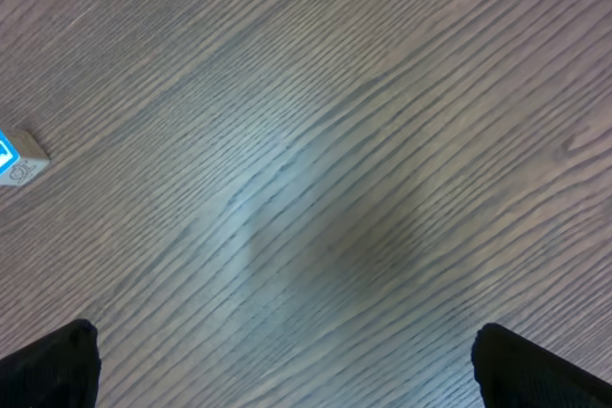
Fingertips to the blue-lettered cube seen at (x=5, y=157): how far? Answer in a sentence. The blue-lettered cube seen at (x=5, y=157) is located 255 millimeters from the end effector's fingertips.
